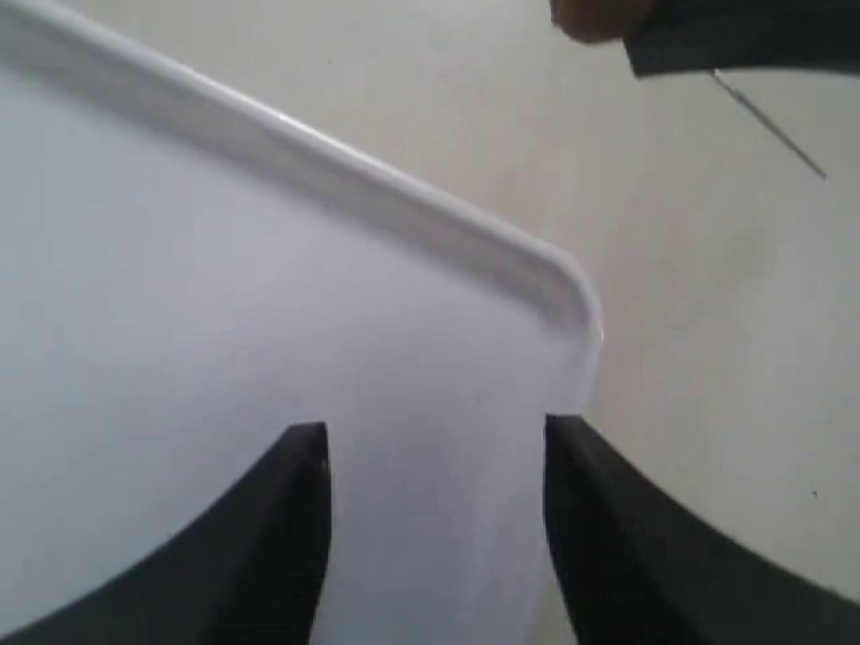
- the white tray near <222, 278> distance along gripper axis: 3.3 in
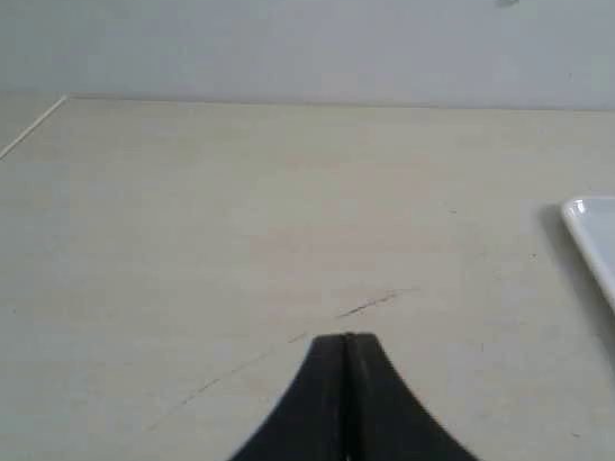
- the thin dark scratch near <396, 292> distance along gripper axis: 10.1 in
